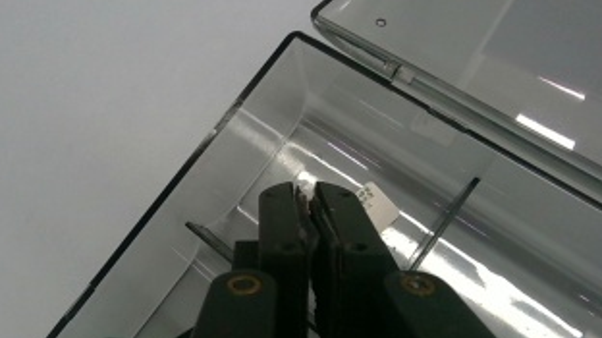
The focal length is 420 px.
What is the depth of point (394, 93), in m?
0.105
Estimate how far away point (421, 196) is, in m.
0.137
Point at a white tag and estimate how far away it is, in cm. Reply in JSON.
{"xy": [383, 209], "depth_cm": 13.7}
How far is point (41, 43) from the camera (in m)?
0.191
